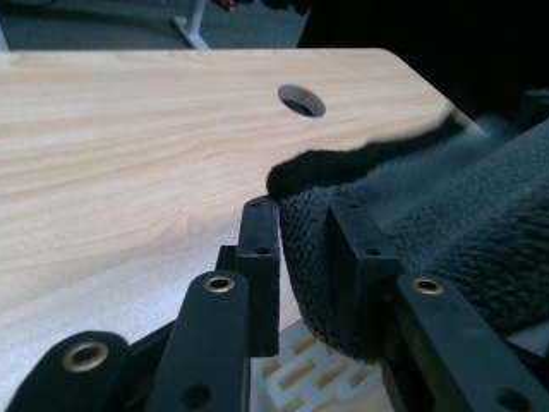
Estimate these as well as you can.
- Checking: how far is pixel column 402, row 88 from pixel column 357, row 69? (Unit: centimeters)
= 6.2
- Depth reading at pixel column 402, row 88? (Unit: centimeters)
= 46.4
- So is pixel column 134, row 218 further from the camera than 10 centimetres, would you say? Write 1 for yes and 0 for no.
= 1
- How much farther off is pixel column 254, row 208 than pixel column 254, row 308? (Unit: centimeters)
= 2.1
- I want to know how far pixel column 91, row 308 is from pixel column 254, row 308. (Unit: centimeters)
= 12.3
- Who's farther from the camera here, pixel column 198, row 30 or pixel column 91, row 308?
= pixel column 198, row 30
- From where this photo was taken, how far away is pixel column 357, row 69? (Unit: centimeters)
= 45.4
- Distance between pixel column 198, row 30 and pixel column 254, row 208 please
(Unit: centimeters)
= 169.4
